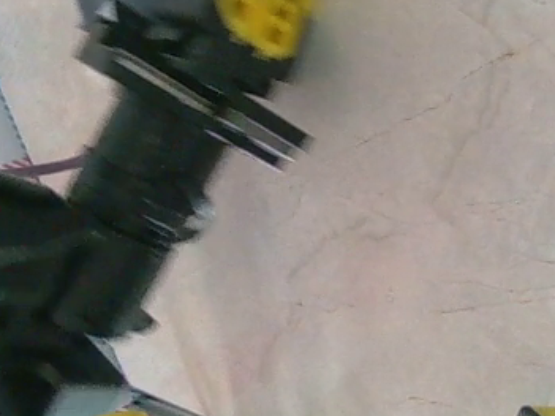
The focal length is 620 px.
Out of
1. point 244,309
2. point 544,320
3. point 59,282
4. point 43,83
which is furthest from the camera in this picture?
point 43,83

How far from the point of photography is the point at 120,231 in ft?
0.874

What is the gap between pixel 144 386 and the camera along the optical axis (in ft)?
2.480

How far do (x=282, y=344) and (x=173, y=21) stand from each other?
0.890 feet

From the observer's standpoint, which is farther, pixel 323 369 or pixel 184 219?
pixel 323 369

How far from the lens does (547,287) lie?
269 mm

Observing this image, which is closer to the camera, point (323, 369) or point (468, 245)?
point (468, 245)

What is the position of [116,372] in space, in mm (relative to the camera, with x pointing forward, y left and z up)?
(284, 72, -74)

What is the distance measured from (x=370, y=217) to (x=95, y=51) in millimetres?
165

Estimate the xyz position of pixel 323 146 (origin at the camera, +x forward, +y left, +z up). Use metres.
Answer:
(0.345, -0.026, 0.034)

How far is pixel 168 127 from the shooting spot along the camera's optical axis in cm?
26.3

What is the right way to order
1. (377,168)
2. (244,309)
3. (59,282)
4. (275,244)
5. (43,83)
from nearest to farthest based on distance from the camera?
(59,282) < (377,168) < (275,244) < (244,309) < (43,83)

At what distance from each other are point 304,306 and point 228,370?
0.167 meters

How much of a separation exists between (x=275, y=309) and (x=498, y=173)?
22.9 cm

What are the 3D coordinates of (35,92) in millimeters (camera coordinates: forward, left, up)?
(647, 244, 117)

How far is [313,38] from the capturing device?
31.9 centimetres

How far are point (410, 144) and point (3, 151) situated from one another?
626mm

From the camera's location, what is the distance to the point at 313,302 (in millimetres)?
412

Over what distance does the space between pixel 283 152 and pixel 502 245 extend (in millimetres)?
109

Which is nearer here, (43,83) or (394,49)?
(394,49)

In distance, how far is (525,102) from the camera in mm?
243

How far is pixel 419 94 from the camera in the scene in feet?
0.924

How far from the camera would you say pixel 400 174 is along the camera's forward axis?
310mm
